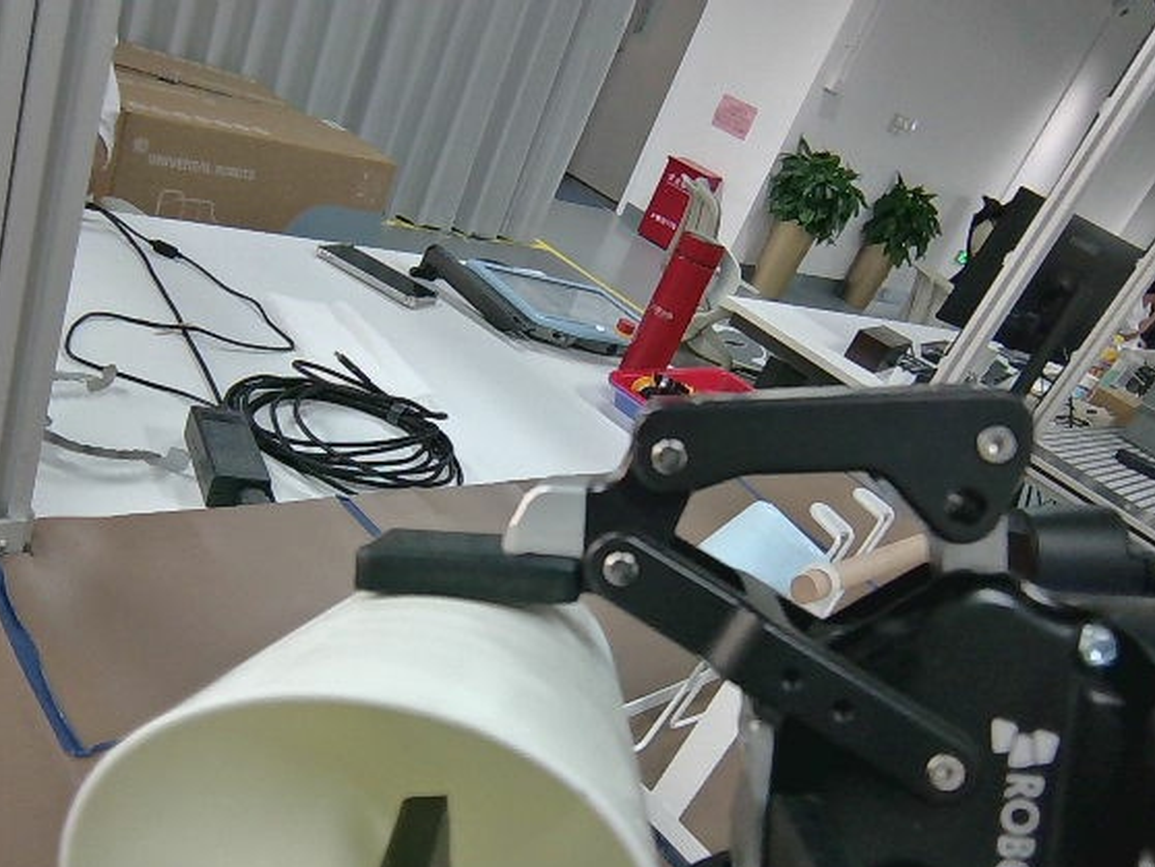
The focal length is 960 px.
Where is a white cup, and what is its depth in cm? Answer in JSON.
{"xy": [237, 818], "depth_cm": 15.6}
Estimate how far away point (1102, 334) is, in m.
1.719
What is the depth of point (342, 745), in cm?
16.3
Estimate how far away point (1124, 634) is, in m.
0.147
